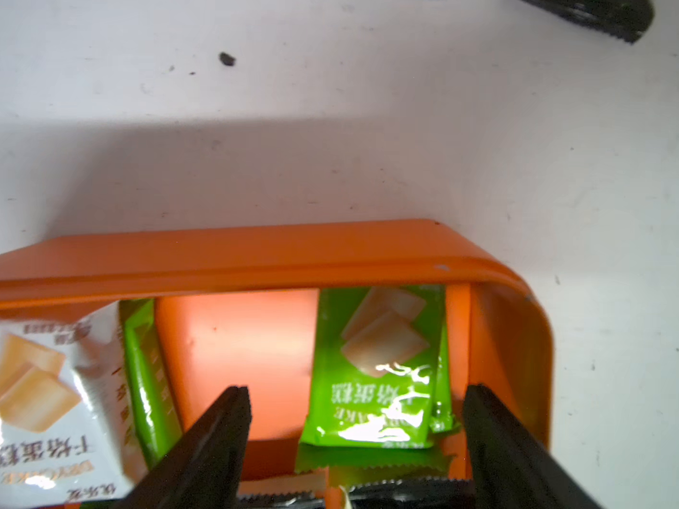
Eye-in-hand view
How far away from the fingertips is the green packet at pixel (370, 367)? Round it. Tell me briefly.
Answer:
I'd put it at 0.02 m.
